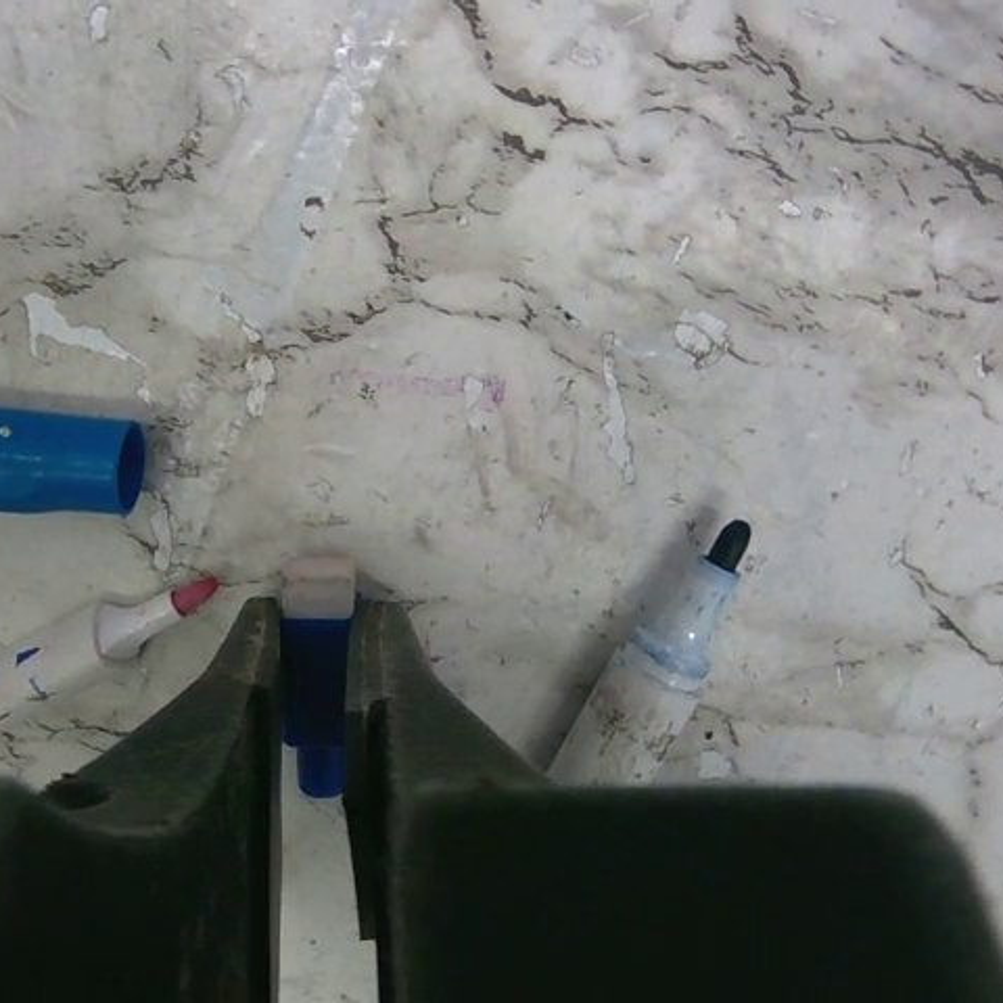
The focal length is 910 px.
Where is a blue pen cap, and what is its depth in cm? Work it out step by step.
Position in the image: (3, 458)
Edge pixels: (26, 510), (35, 410)
Size in pixels = √((35 - 26)² + (510 - 410)²) = 100 px
Physical size ≈ 1.5 cm
Distance from the camera = focal length × physical size / size in pixels = 910 × 1.5 / 100 = 13.7 cm
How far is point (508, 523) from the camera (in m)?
0.146
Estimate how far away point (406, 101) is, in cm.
13.0
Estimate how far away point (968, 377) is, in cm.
13.5
